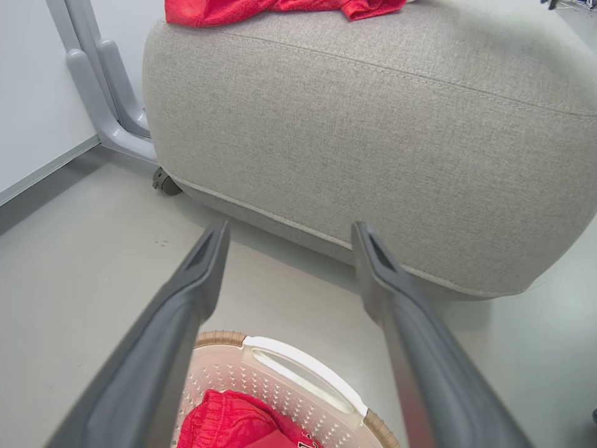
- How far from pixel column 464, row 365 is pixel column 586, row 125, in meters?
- Approx. 0.298 meters
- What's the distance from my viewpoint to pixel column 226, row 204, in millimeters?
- Approx. 452 millimeters
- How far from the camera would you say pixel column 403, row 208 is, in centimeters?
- Approx. 32.6 centimeters
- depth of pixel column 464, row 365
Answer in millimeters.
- Approx. 65 millimeters
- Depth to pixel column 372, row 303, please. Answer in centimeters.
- Approx. 9.2 centimeters
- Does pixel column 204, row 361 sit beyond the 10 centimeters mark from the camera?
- Yes
